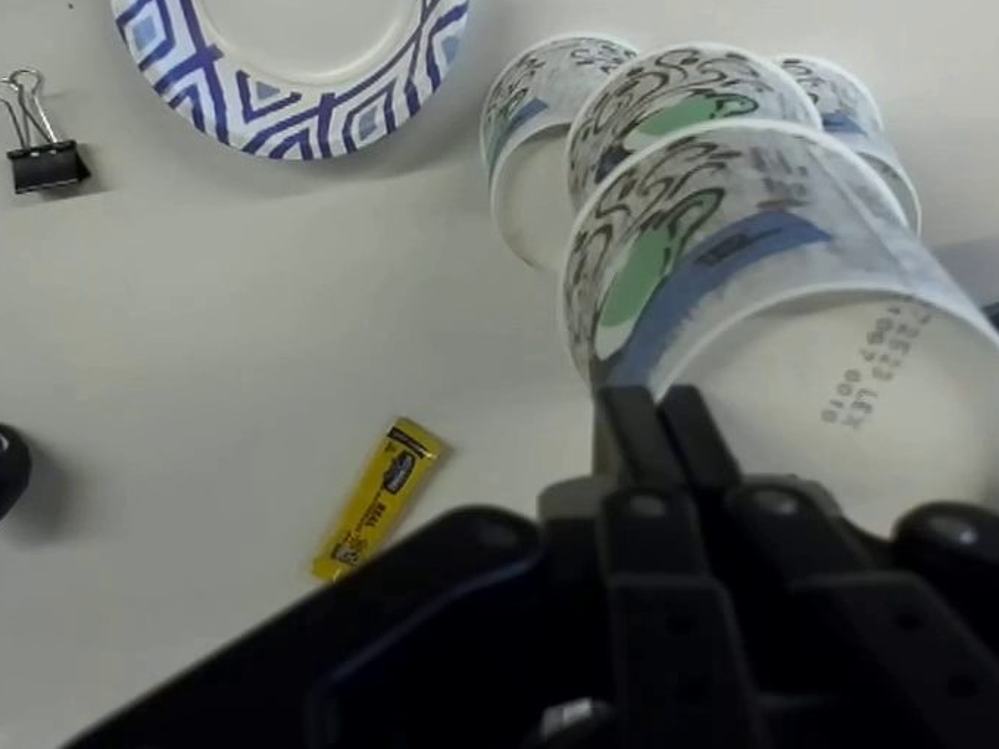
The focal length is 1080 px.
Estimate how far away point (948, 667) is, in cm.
9.2
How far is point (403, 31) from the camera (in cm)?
47.2
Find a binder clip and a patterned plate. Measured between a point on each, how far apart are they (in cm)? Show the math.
Binder clip: pixel (44, 162), depth ≈ 50.6 cm
Patterned plate: pixel (267, 115), depth ≈ 47.2 cm
Offset across the image ≈ 11.1 cm
Depth offset = 50.6 − 47.2 = 3.4 cm
Straight-line distance = √(offset across the image² + depth offset²) = √(11.1² + 3.4²) = 11.6 cm
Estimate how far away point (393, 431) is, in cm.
55.3
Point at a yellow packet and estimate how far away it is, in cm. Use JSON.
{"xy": [411, 449], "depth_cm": 55.3}
